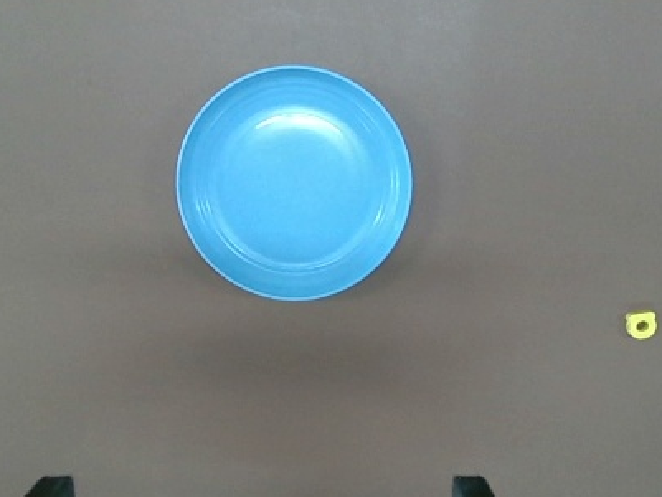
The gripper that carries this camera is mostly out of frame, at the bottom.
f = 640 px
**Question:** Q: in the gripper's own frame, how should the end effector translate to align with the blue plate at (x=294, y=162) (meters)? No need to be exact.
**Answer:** 0.00 right, 0.10 up

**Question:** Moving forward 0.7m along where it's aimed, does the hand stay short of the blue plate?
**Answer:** No

